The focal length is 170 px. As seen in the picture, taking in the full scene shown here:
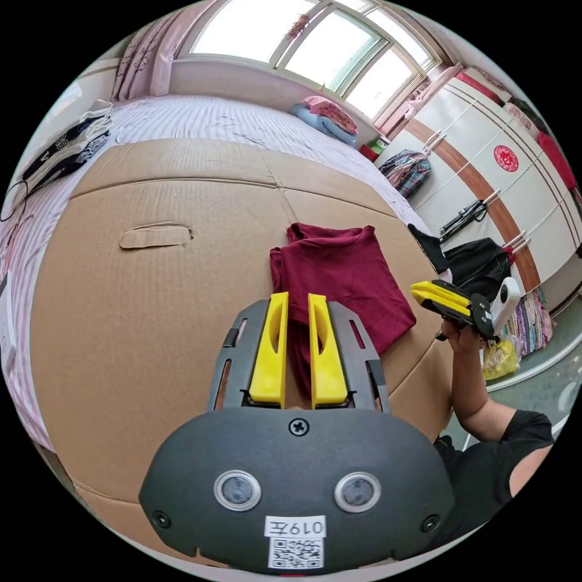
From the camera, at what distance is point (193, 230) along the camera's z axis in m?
0.244

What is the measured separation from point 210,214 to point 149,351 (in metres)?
0.249

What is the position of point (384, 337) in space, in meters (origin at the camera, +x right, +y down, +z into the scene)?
(0.169, 0.079, 0.293)

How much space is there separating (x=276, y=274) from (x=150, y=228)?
0.752 feet

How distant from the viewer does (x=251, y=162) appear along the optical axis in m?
0.419

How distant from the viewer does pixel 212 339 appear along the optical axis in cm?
19.3

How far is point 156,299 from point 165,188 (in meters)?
0.256

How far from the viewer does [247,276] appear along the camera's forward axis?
25.5 cm

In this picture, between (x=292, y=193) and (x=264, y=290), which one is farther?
(x=292, y=193)

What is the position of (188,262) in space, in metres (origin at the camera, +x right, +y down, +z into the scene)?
(-0.156, -0.048, 0.219)

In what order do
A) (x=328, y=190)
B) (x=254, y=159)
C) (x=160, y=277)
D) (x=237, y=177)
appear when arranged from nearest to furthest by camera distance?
(x=160, y=277) < (x=237, y=177) < (x=254, y=159) < (x=328, y=190)

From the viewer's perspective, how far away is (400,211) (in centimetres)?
103.7

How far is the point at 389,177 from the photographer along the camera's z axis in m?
1.876

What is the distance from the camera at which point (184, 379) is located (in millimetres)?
158

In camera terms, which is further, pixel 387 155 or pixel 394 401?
pixel 387 155

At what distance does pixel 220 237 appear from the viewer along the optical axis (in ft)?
0.864

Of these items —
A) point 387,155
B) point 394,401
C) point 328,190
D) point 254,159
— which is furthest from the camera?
point 387,155

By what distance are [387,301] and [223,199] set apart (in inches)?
16.59

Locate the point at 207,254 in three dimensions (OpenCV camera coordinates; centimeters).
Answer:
(-13.5, -6.3, 23.9)

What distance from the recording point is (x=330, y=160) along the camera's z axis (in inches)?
33.39

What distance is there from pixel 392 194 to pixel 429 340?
4.373 ft

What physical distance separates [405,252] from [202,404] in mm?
786

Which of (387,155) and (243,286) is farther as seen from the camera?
(387,155)
